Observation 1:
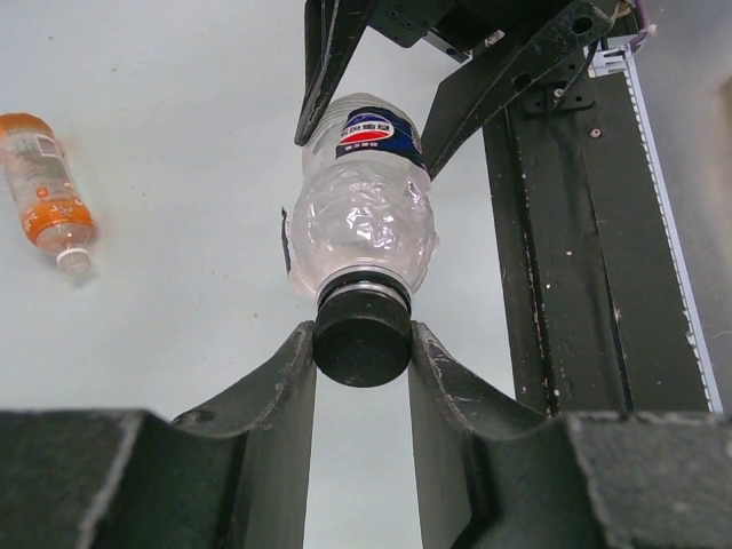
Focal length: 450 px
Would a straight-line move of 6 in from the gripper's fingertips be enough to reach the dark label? Yep.
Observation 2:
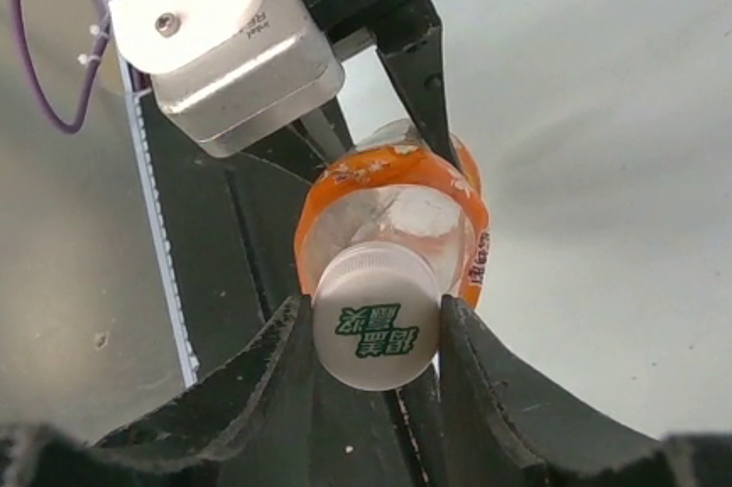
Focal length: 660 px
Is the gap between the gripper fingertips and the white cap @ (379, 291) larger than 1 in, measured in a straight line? Nope.
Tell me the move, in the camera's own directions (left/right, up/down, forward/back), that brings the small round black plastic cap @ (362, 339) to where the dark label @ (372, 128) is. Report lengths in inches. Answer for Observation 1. 0.1 in to the right / 3.2 in up / 2.3 in forward.
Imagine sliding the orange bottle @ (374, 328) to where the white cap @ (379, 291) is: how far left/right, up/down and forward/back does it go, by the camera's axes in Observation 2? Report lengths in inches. 0.0 in to the right / 0.3 in up / 0.1 in back.
